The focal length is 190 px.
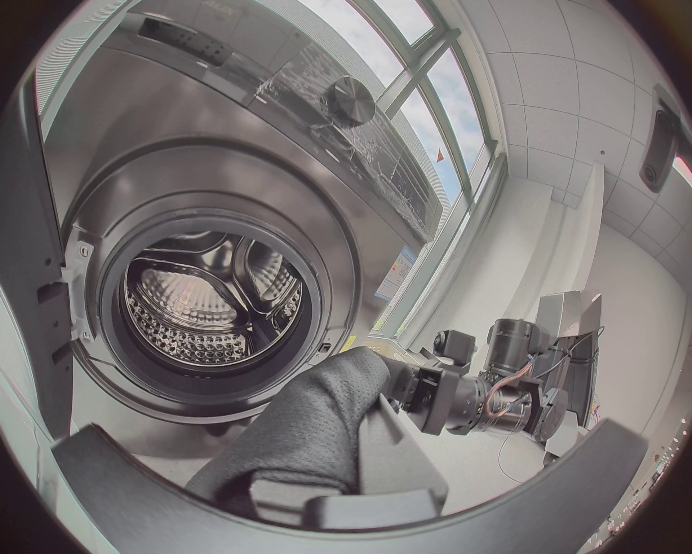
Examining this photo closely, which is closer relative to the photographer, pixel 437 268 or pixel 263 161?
pixel 263 161

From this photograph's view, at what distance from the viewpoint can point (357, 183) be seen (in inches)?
8.82

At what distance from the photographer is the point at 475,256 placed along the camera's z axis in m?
1.887

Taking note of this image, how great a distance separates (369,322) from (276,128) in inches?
14.12

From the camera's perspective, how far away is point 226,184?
15.5cm

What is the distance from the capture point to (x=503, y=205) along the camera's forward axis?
173.3 cm

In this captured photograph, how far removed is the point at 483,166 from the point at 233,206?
2586mm

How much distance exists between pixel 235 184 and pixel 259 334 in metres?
0.466

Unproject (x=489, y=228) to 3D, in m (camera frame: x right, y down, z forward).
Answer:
(1.705, -0.573, 1.820)

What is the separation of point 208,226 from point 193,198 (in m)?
0.032

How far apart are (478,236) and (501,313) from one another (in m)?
0.908

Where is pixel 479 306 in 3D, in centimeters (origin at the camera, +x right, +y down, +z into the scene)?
(150.2, 32.5, 179.2)

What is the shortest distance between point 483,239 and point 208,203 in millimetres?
2469

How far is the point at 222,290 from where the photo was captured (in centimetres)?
46.5

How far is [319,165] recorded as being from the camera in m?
0.190

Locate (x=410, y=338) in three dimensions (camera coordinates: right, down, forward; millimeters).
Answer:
(752, 706, 2028)

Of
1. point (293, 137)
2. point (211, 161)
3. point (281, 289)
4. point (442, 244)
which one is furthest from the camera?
point (442, 244)

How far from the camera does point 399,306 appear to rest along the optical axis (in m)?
2.009

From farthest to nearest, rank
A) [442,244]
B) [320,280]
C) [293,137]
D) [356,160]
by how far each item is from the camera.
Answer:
[442,244] → [320,280] → [356,160] → [293,137]

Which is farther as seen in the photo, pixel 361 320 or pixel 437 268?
pixel 437 268

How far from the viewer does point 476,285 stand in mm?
1844

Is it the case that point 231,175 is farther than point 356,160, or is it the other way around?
point 356,160

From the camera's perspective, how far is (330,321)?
1.079 ft
